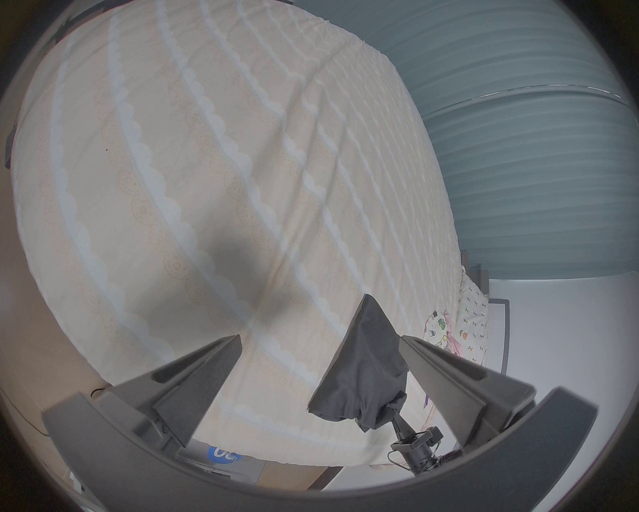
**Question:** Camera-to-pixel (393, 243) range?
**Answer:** roughly 0.343 meters

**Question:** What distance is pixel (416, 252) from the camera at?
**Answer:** roughly 0.437 meters

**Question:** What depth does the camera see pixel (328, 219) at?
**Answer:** roughly 0.222 meters

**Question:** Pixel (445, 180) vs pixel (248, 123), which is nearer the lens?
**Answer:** pixel (248, 123)

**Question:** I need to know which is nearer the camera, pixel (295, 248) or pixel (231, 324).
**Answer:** pixel (231, 324)

